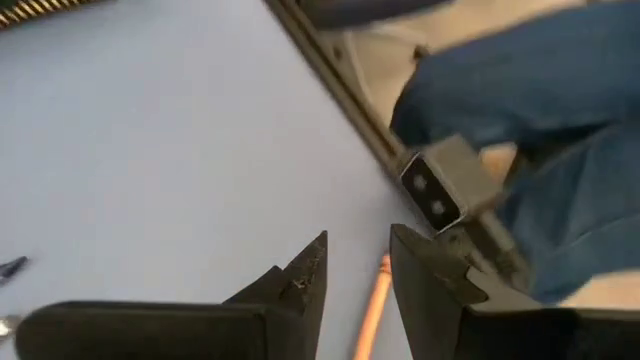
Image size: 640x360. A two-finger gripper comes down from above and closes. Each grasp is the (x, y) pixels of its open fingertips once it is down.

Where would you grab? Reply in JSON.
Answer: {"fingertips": [[456, 260], [512, 188]]}

